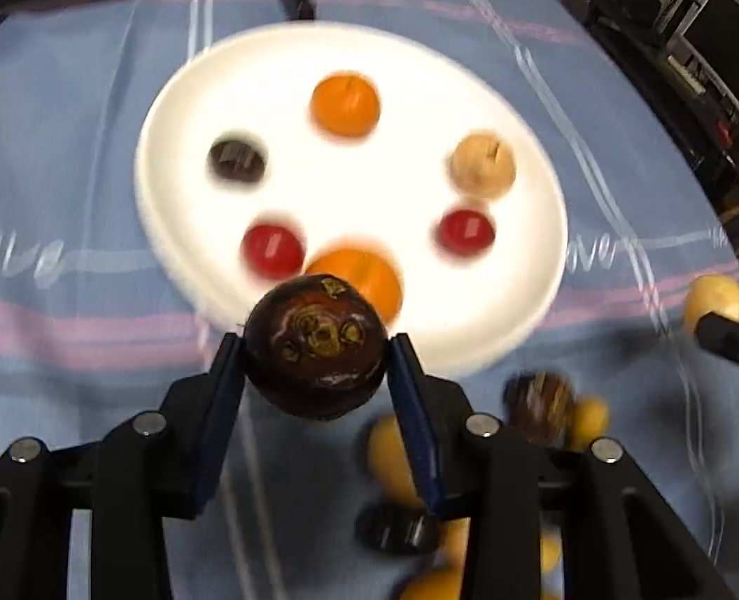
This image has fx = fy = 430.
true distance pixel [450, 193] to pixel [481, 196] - 0.8 inches
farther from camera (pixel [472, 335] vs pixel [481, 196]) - pixel [481, 196]
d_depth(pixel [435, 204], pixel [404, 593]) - 4.0 inches
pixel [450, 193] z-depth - 10.6 inches
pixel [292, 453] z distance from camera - 7.4 inches
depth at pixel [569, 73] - 15.2 inches
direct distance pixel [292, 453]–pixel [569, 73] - 17.7 inches
